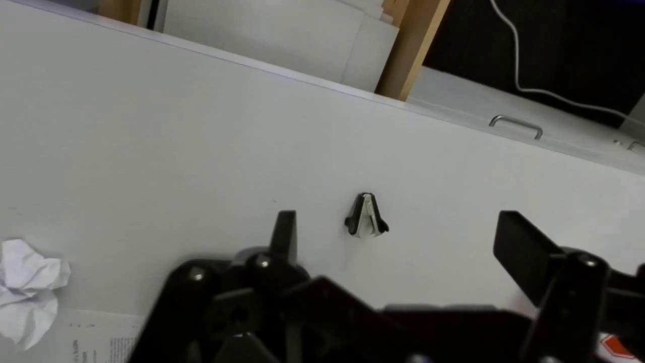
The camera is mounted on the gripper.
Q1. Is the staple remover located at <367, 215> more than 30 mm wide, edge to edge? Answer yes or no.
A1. Yes

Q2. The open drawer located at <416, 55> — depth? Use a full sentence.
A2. The camera sees the open drawer located at <416, 55> at a depth of 425 mm.

